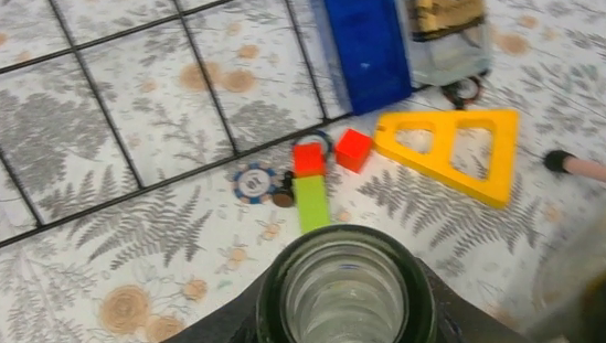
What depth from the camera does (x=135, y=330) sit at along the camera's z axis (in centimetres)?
38.1

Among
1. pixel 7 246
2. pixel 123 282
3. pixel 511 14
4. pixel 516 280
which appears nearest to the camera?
pixel 516 280

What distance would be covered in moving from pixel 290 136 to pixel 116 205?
0.544 ft

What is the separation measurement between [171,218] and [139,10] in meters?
0.26

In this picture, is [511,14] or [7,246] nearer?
[7,246]

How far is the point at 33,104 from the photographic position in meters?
0.51

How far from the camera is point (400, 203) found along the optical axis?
16.12 inches

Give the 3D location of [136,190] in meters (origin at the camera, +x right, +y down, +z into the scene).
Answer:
(-0.148, 0.018, 0.445)

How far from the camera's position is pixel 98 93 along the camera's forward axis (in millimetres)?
499

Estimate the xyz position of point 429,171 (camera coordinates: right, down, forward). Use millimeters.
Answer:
(111, 0, 410)

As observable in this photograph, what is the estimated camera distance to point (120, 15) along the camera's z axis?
557mm

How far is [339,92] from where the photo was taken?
437mm

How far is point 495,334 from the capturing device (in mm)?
80

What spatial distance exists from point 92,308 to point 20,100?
0.791ft

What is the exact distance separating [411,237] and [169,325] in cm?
20.7

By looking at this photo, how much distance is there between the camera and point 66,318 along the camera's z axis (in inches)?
15.45

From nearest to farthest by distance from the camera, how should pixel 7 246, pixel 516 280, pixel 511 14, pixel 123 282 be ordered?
1. pixel 516 280
2. pixel 123 282
3. pixel 7 246
4. pixel 511 14

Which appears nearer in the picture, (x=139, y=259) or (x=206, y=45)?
(x=139, y=259)

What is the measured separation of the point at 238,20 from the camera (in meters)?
0.54

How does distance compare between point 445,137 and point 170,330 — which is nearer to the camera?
point 170,330

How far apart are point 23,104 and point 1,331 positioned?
0.23m

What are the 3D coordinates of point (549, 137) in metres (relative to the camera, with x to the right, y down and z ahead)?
(0.229, -0.032, 0.426)

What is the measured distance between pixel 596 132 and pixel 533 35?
128 mm
